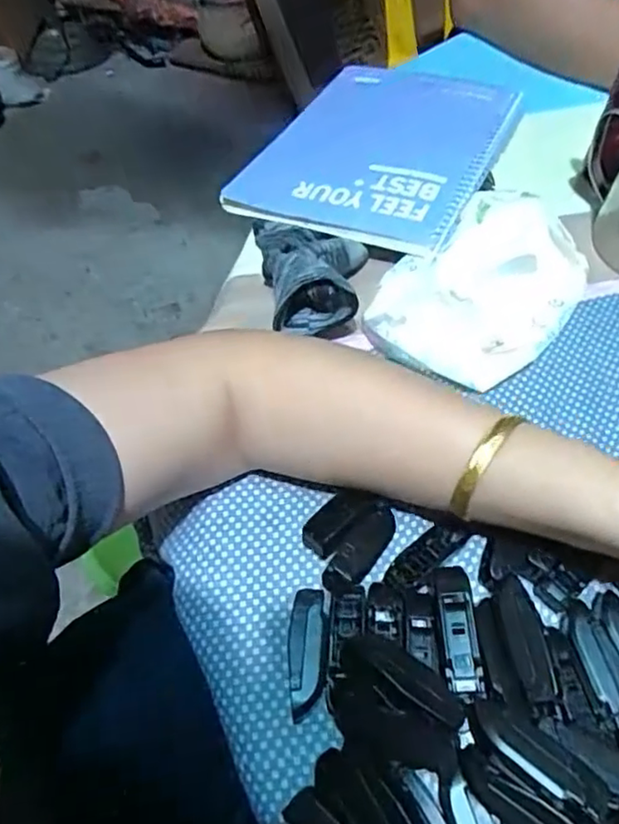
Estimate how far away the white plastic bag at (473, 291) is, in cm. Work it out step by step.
Edge pixels: (388, 356), (552, 212)
Real size ≈ 14.2 cm
Size in the image = √((552 − 388)² + (356 − 212)²) = 218 px
Focal length ≈ 620 px
Distance from the camera = focal length × real size / size in the image = 620 × 14.2 / 218 = 40.4 cm
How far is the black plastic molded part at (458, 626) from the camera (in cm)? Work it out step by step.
Edge pixels: (447, 567), (467, 699)
Real size ≈ 6.0 cm
Size in the image = √((467 − 447)² + (699 − 567)²) = 134 px
Distance from the camera = focal length × real size / size in the image = 620 × 6.0 / 134 = 27.8 cm
